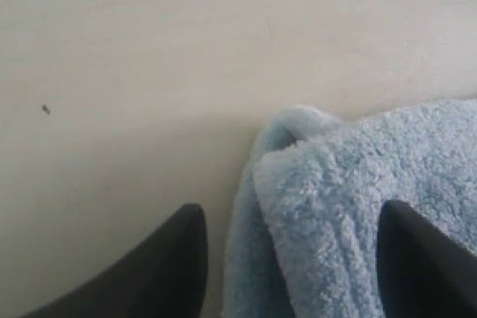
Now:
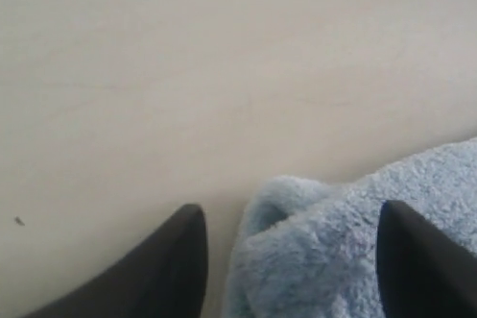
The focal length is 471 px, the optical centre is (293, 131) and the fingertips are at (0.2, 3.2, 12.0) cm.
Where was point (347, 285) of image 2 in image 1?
[356, 208]
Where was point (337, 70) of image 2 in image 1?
[351, 17]
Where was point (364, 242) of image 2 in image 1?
[374, 171]
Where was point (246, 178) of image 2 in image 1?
[260, 105]
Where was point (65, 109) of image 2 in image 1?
[98, 5]
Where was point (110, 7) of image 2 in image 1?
out of view
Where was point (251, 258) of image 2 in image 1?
[272, 170]
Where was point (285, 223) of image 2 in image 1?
[305, 142]
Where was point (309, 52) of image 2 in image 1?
out of view
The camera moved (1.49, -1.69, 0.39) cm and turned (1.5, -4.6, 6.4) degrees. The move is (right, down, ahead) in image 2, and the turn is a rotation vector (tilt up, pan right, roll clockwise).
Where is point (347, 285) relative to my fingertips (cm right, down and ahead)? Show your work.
Same point in image 1: (356, 208)
Lens distortion: small
Without the rotation = (356, 208) rotated by (-1.5, 4.6, -6.4) degrees = (404, 212)
Parallax in y = 212 - 285 = -73 px
Pixels from centre = 212 - 131 = 81 px
Depth = (focal length · move down - pixels from centre · move ahead) / parallax = (471 · (-1.69) - 81 · 0.39) / (-73) = (-795.99 - 31.59) / (-73) = -827.58 / (-73) = 11.3 cm
Right of the camera = (x - centre x) · depth / focal length = (347 - 293) · 11.3 / 471 = 1.3 cm
Down from the camera = (y - centre y) · depth / focal length = (285 - 131) · 11.3 / 471 = 3.7 cm
From the fingertips = (right, down, depth) - fingertips = (1.3, 3.7, 11.3) - (0.2, 3.2, 12.0) = (1.1, 0.5, -0.7) cm
Would the fingertips close on that exact spot? yes
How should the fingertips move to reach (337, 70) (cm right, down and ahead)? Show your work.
Same point in image 1: (351, 17)
Lens distortion: small
Without the rotation = (351, 17) rotated by (-1.5, 4.6, -6.4) degrees = (377, 21)
Parallax in y = 21 - 70 = -49 px
Pixels from centre = 21 - 131 = -110 px
Depth = (focal length · move down - pixels from centre · move ahead) / parallax = (471 · (-1.69) - (-110) · 0.39) / (-49) = (-795.99 - (-42.9)) / (-49) = -753.09 / (-49) = 15.4 cm
Right of the camera = (x - centre x) · depth / focal length = (337 - 293) · 15.4 / 471 = 1.4 cm
Down from the camera = (y - centre y) · depth / focal length = (70 - 131) · 15.4 / 471 = -2.0 cm
From the fingertips = (right, down, depth) - fingertips = (1.4, -2.0, 15.4) - (0.2, 3.2, 12.0) = (1.2, -5.2, 3.4) cm
Would the fingertips close on that exact spot? no
